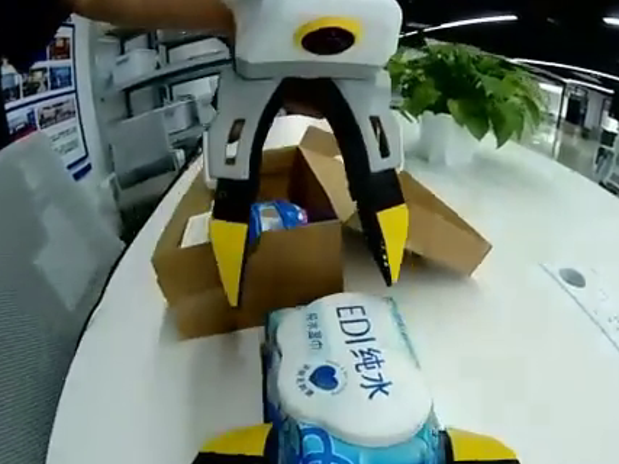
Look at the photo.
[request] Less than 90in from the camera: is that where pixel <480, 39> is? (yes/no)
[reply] no
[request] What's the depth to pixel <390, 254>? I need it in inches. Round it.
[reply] about 7in
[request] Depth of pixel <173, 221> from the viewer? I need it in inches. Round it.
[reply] about 11in
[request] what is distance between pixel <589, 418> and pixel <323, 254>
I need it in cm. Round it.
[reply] about 26cm
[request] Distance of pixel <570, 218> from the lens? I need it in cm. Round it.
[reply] about 42cm
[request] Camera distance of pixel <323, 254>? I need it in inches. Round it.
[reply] about 9in
